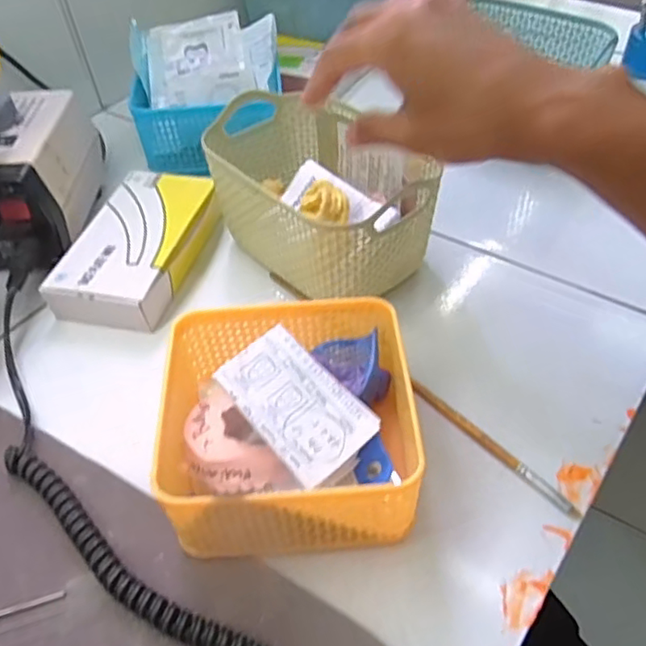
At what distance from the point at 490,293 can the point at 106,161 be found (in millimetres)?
369

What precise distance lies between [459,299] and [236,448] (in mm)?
213

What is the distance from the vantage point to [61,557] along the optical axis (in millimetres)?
320

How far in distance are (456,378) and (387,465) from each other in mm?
106

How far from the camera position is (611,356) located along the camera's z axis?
1.347 feet

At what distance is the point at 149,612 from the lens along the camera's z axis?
0.933ft

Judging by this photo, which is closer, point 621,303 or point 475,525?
point 475,525

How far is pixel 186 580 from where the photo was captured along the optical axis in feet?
1.01

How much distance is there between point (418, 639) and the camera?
288 mm

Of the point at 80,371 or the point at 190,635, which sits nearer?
the point at 190,635

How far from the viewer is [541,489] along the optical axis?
0.33 m

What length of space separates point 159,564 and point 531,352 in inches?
10.97

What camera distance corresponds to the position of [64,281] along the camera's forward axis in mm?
442

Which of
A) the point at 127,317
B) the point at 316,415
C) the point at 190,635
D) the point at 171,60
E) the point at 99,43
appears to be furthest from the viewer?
the point at 99,43

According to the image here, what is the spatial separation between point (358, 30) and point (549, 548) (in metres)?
0.29

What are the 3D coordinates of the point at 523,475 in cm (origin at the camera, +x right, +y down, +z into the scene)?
(11.8, 9.0, 33.9)

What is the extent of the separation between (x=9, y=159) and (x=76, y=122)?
0.295ft

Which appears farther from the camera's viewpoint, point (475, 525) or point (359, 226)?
point (359, 226)

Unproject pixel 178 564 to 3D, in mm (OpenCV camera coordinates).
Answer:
(-77, 132, 314)

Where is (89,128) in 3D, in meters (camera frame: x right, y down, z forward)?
(-0.195, -0.158, 0.553)

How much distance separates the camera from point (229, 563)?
312 millimetres

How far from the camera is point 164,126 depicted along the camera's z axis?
1.828 feet

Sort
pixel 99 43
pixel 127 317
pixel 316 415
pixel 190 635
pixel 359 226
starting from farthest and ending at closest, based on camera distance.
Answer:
pixel 99 43, pixel 127 317, pixel 359 226, pixel 316 415, pixel 190 635
